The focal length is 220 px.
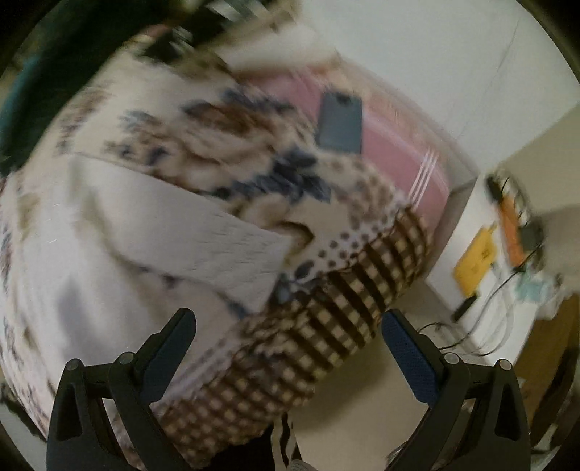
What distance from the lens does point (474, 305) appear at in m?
0.319

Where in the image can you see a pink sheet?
(399, 152)

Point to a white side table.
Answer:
[481, 222]

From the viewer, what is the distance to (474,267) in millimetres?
329

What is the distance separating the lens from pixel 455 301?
0.328 m

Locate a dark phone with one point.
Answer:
(341, 123)

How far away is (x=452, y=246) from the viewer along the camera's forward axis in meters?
0.342

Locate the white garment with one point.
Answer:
[203,246]

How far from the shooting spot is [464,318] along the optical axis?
0.321 metres
